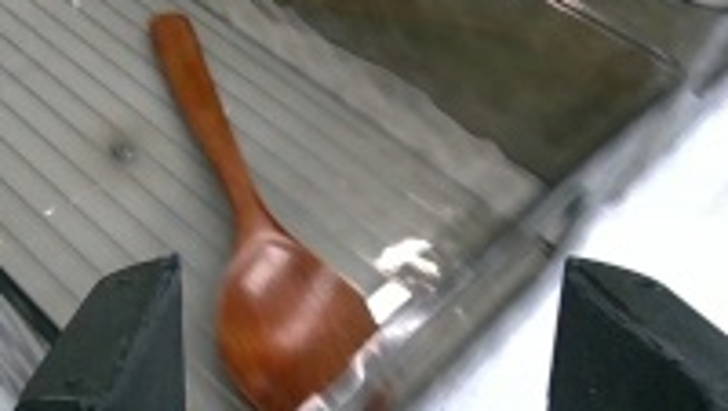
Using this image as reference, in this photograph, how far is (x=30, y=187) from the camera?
24.1cm

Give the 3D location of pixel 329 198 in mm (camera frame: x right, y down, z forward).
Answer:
(-12, -2, 255)

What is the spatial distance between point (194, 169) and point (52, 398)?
0.192m

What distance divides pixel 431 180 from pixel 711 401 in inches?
7.76

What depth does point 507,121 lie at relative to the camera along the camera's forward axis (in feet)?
0.851

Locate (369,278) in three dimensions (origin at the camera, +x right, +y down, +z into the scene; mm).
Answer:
(1, 22, 236)

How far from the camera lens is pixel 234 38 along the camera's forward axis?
30.2 cm

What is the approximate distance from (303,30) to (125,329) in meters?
0.223

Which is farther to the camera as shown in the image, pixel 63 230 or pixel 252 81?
pixel 252 81

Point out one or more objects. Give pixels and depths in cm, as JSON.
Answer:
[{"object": "wooden spoon", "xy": [260, 241], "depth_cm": 22.2}]

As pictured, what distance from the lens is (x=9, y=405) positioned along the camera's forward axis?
0.193 metres

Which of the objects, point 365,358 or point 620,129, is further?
point 620,129

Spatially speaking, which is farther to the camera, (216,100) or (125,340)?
(216,100)

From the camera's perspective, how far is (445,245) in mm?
249

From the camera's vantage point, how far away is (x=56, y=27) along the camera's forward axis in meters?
0.292

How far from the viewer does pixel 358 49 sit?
0.282m

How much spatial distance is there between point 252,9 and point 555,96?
12.3cm

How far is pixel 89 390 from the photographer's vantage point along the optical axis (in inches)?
2.74
